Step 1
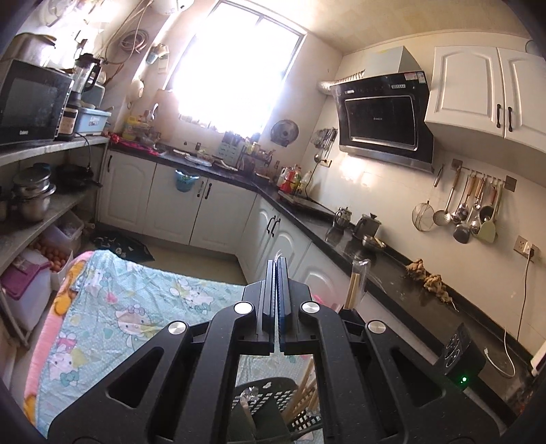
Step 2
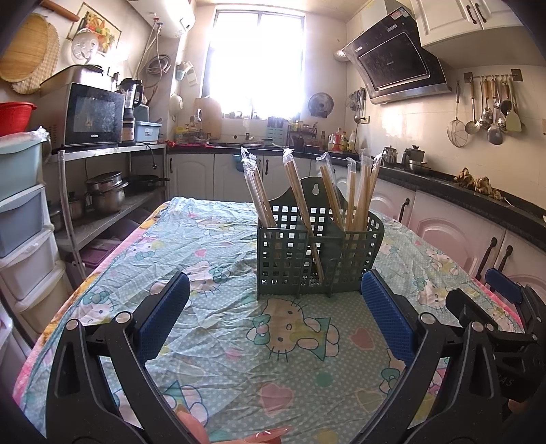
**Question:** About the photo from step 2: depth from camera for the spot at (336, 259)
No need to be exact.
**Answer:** About 0.3 m

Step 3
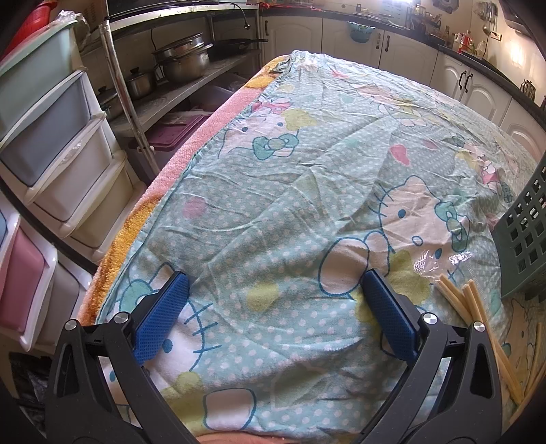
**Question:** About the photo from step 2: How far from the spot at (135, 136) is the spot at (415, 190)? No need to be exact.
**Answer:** About 1.6 m

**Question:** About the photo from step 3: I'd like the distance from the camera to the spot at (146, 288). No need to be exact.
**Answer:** About 0.1 m

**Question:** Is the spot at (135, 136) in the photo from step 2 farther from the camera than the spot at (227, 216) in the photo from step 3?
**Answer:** Yep

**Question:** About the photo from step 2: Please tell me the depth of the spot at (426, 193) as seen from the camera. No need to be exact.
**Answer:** About 0.6 m

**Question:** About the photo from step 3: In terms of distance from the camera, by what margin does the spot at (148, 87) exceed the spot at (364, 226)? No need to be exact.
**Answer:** About 0.5 m

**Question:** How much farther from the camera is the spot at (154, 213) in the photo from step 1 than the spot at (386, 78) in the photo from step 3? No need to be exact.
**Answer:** 1.1 m

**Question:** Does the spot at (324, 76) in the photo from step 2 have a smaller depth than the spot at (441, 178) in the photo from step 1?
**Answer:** Nope

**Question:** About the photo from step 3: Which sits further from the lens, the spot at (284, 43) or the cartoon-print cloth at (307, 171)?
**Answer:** The spot at (284, 43)

